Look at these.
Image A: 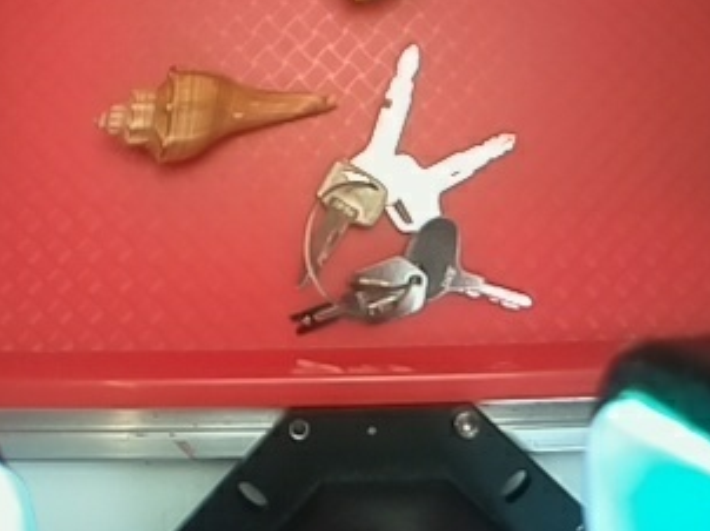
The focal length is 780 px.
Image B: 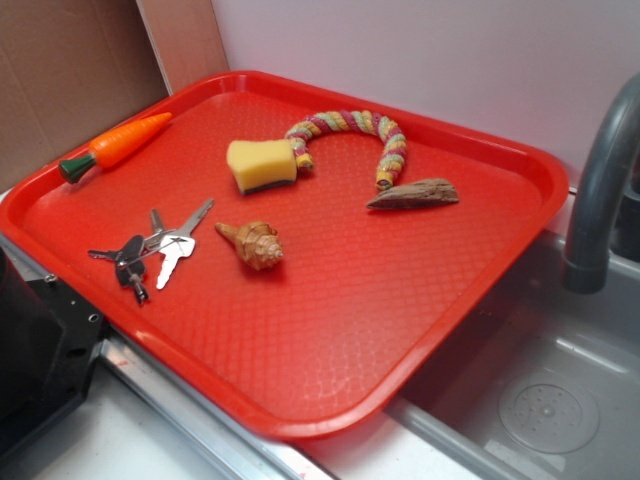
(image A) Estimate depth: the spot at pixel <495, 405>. Roughly 0.292 m.
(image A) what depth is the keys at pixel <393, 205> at Looks like 0.290 m.
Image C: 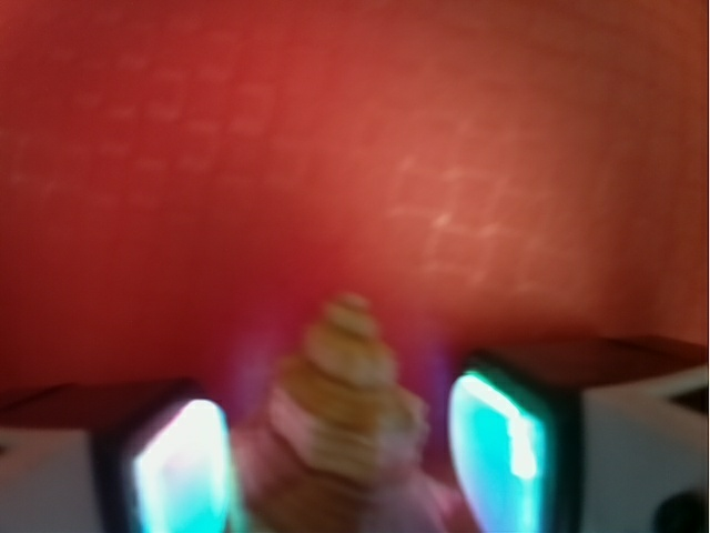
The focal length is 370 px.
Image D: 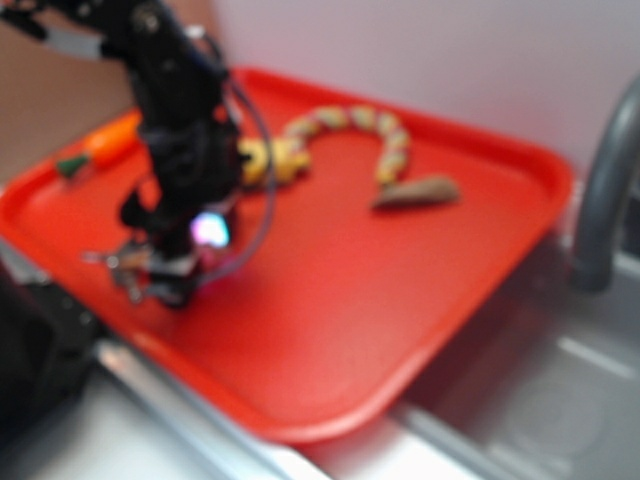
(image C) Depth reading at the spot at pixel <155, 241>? 0.076 m.
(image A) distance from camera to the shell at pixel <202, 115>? I'd estimate 0.263 m.
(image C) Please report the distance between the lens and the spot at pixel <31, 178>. Estimated at 0.075 m.
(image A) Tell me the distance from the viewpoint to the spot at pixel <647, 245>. Looks like 0.299 m.
